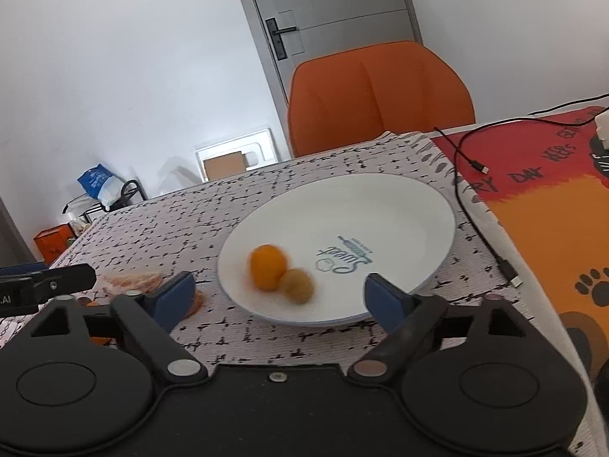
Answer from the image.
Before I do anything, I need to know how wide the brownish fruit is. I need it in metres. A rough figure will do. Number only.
0.03
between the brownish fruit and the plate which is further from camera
plate
